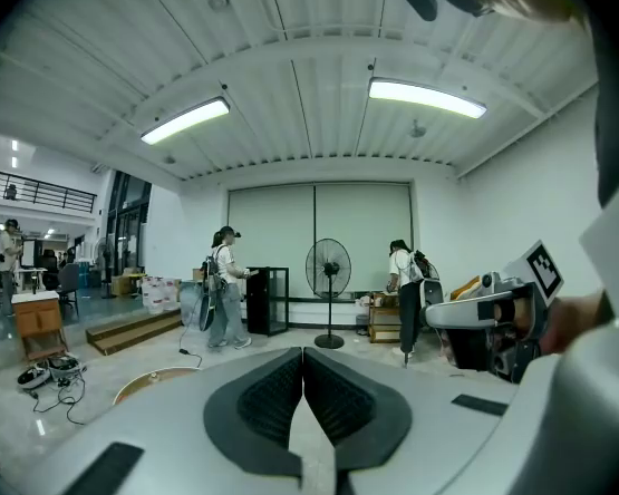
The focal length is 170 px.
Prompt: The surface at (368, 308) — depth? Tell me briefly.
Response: I'd say 2.60 m.

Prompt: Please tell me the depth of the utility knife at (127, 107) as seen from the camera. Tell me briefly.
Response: I can't find the utility knife in this picture.

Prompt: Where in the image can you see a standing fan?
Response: (329, 277)

